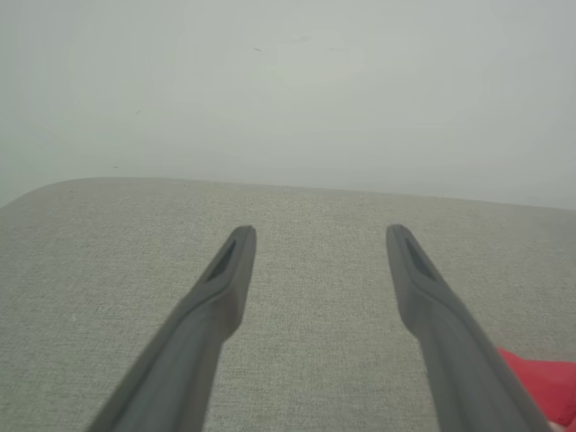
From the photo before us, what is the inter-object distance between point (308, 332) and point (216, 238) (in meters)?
0.153

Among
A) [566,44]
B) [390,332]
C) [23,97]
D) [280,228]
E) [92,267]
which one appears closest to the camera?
[390,332]

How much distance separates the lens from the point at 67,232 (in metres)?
0.373

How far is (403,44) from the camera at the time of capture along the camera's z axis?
50.7cm

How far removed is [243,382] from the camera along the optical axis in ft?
0.737

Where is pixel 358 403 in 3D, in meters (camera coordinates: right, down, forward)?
(0.045, 0.121, 0.211)

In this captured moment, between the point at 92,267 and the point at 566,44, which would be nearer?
the point at 92,267

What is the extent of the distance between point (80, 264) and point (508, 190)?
70.8cm

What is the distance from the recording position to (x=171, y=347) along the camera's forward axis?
7.0 cm

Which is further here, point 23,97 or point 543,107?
point 23,97

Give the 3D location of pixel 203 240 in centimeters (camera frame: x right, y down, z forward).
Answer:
(-8.5, 2.4, 35.5)

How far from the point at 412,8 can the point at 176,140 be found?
0.457 metres

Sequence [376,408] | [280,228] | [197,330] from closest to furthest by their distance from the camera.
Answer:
[197,330]
[376,408]
[280,228]

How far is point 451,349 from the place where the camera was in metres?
0.061

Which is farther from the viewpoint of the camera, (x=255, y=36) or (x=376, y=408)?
(x=255, y=36)

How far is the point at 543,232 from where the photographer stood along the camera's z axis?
382 mm

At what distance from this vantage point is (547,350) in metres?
0.236

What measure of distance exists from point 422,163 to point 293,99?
0.269 metres

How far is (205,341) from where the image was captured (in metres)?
0.074

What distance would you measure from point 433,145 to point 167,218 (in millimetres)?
468

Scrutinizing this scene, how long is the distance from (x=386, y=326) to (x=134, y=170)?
58.3 cm

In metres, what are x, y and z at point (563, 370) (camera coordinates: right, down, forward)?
(0.198, 0.113, 0.213)

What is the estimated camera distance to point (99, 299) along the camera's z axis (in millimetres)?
287
